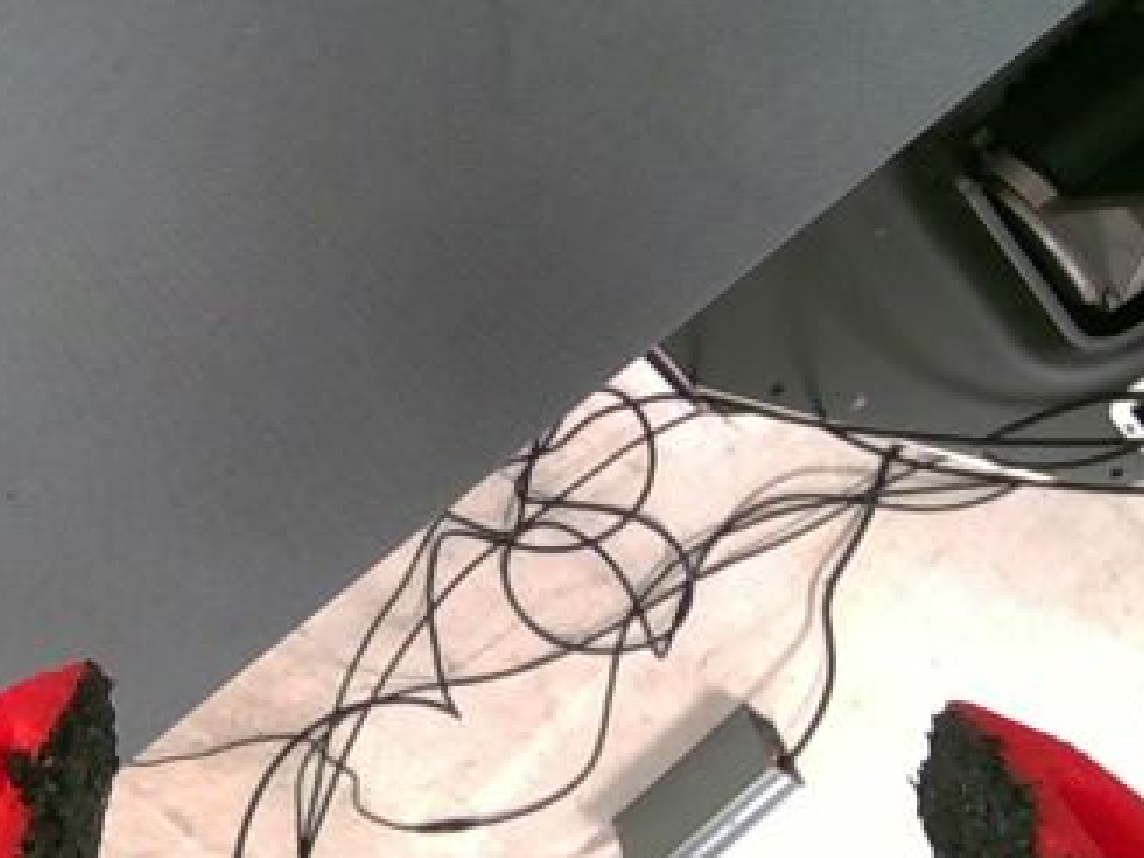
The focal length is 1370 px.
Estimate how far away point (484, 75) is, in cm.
22.6
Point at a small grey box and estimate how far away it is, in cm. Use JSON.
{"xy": [715, 793], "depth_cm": 143.4}
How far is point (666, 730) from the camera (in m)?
1.459
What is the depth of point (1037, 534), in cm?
139.7
